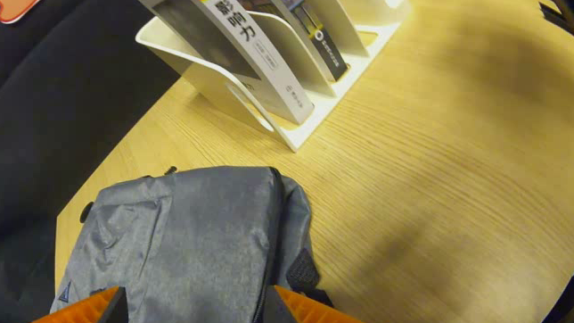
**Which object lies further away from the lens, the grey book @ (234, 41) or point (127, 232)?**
point (127, 232)

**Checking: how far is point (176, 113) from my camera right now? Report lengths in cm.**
55.6

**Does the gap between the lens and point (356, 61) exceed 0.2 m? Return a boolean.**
true

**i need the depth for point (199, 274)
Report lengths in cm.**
24.0

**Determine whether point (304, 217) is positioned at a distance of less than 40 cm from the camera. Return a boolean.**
true

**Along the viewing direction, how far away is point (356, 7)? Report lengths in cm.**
41.8

